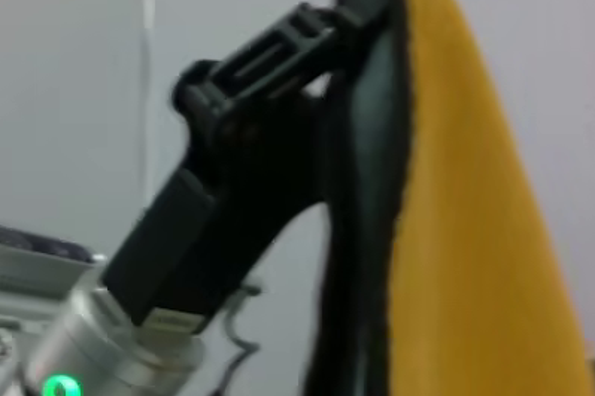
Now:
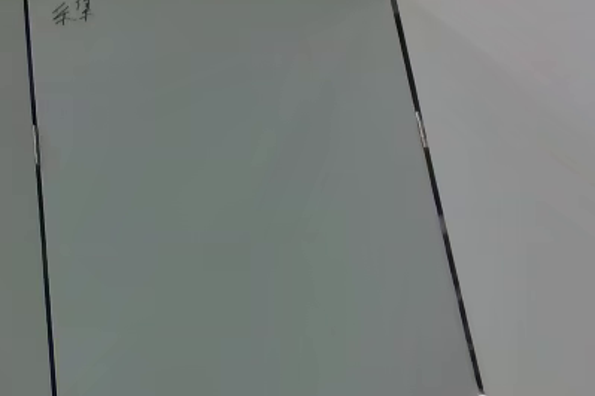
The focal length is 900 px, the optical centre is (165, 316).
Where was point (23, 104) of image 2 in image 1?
out of view
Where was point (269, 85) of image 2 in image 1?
out of view
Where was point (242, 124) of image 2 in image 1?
out of view
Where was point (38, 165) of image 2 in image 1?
out of view
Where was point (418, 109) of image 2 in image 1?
out of view
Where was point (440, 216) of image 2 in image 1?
out of view
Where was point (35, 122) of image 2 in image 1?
out of view
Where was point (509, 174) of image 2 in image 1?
out of view
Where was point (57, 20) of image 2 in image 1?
out of view
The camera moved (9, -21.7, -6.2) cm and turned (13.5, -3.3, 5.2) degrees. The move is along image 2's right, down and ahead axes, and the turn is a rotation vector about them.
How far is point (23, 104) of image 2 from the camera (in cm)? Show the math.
In image 1: out of view, so can't triangulate
Depth by eye ≈ 82.5 cm
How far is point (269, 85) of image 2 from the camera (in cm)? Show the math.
In image 1: out of view, so can't triangulate
Depth by eye ≈ 85.2 cm
